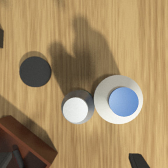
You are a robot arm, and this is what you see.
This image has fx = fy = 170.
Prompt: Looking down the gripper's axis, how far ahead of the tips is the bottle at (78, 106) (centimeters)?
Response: 9.3

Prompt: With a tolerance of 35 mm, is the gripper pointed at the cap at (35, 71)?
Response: No

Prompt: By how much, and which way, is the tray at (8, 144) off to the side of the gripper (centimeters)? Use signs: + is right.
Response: -13.2

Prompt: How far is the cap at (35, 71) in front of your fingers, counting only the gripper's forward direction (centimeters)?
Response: 19.7

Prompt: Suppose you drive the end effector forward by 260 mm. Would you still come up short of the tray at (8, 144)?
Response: No

